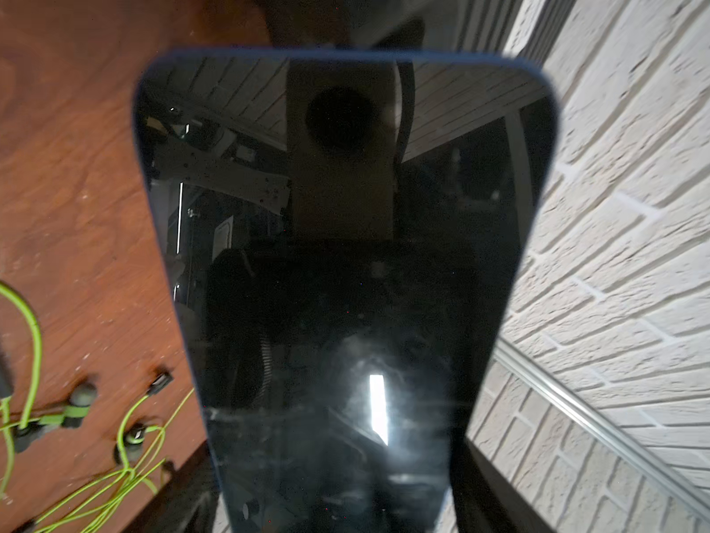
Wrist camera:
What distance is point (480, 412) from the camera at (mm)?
~614 millimetres

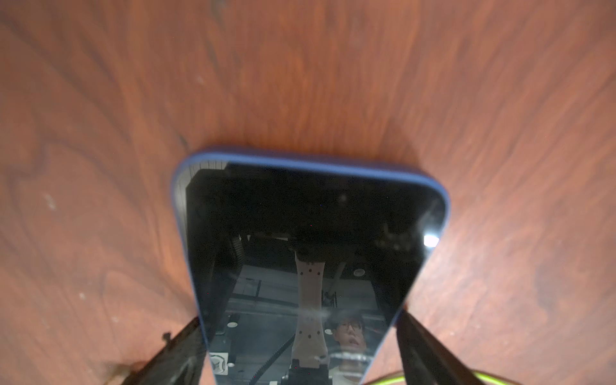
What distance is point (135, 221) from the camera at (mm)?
~72 millimetres

